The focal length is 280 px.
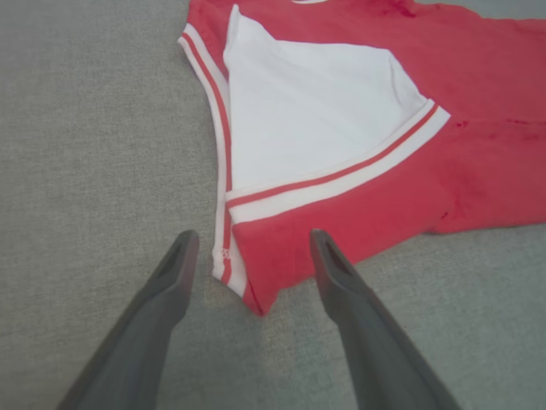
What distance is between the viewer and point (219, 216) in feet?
0.440

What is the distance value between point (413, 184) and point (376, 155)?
28 millimetres

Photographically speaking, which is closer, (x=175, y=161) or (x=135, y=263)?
(x=135, y=263)

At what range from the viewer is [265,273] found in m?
0.123

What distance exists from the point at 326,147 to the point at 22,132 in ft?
0.516

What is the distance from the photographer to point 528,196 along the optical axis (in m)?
0.183

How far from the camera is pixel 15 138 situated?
0.127 meters

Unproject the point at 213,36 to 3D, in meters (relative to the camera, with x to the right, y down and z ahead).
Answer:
(-0.037, -0.105, 0.174)

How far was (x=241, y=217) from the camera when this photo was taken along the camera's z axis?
127mm

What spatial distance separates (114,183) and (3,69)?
0.321ft

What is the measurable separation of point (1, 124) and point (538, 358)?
12.47 inches

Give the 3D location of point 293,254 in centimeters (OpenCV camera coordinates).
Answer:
(1.0, 2.3, 13.2)

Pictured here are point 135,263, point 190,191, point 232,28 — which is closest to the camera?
point 135,263

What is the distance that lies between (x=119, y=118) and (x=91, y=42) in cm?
6.5

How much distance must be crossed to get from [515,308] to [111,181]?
0.236 meters

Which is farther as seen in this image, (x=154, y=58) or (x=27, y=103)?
(x=154, y=58)

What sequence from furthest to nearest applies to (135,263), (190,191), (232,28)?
(232,28) → (190,191) → (135,263)

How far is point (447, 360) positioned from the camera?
0.142 m

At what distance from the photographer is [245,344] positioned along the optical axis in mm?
120

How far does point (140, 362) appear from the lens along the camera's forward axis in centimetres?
5.8

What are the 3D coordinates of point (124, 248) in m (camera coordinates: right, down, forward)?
(-0.066, 0.019, 0.118)

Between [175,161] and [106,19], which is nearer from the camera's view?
[175,161]

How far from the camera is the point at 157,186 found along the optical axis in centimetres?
13.5
